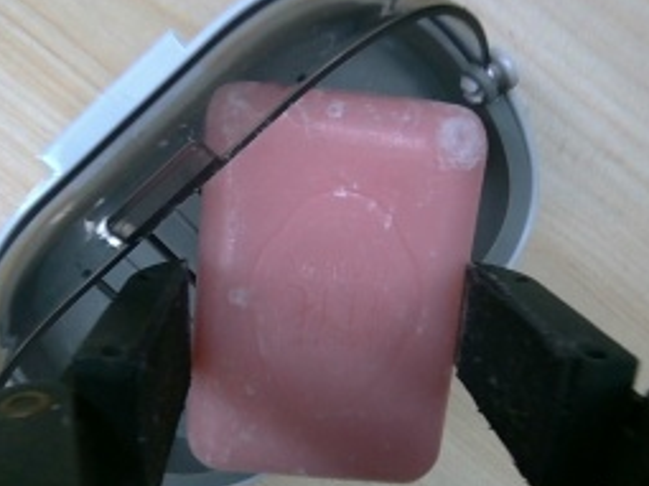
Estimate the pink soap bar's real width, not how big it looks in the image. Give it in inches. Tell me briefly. roughly 2in
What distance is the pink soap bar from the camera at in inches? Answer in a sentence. It's roughly 4in from the lens.
